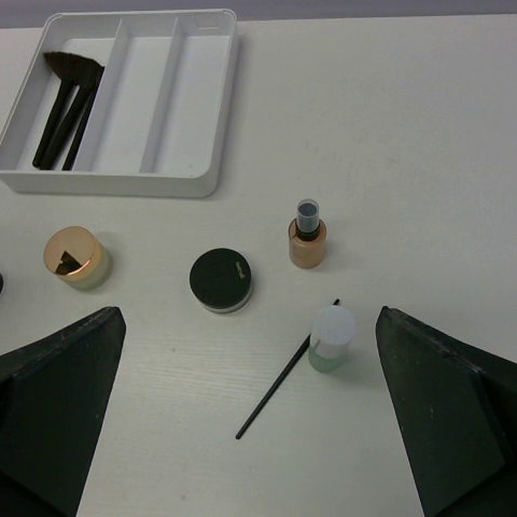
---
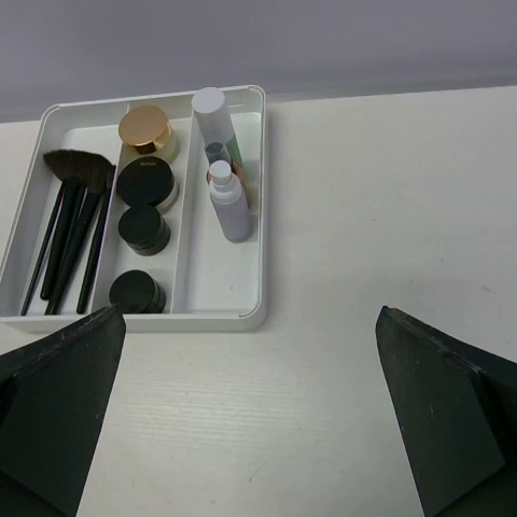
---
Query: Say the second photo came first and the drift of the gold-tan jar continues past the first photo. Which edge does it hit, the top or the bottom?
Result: The bottom
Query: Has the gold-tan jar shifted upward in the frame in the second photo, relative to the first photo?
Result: Yes
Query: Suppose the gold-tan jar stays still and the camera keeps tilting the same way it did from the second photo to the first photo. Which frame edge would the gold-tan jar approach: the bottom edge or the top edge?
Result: The bottom edge
